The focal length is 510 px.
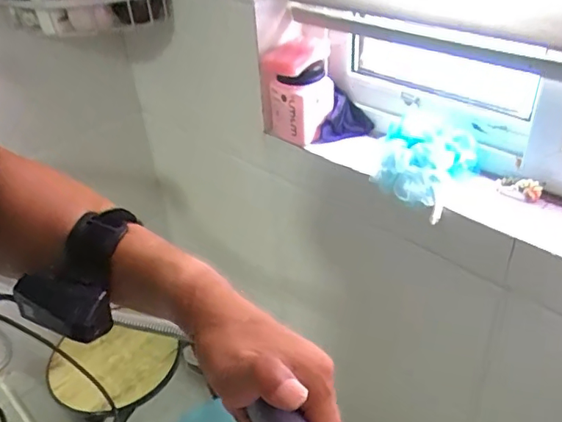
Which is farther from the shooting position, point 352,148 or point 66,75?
point 66,75

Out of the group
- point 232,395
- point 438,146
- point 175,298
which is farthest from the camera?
point 438,146

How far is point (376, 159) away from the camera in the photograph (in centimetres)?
72.0

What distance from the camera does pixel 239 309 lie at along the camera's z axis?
35.1 cm

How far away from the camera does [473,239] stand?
67.2cm

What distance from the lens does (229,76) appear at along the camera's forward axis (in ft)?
3.12

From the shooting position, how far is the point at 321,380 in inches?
12.71

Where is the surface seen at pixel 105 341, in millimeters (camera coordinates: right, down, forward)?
(-387, 287, 1131)

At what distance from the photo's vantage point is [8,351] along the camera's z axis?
1167mm

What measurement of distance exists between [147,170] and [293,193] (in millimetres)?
505

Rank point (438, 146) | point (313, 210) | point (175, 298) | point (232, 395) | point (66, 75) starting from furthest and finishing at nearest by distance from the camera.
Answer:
point (66, 75)
point (313, 210)
point (438, 146)
point (175, 298)
point (232, 395)

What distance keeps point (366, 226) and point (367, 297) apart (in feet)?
0.53

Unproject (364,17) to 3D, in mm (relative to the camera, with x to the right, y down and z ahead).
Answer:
(118, -273, 723)

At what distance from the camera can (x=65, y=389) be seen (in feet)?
3.57

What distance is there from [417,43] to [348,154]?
0.19m

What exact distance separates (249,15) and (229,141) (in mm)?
282

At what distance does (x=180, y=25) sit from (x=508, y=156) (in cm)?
65.6

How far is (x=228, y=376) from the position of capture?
1.012 feet

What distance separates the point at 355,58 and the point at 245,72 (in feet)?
0.63

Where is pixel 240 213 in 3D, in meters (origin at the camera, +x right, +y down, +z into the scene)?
(-0.087, 0.006, 1.105)

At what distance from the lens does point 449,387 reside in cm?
85.9

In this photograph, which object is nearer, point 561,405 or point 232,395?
point 232,395

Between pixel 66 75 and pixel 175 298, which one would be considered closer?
pixel 175 298
